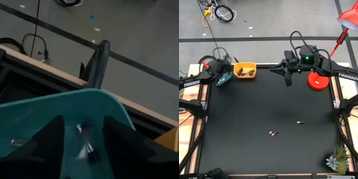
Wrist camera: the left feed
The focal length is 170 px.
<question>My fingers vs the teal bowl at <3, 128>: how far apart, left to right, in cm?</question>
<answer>Left: 6.7 cm</answer>
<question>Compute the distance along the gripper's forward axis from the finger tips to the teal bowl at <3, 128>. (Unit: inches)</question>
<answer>Approximately 1.4 in</answer>
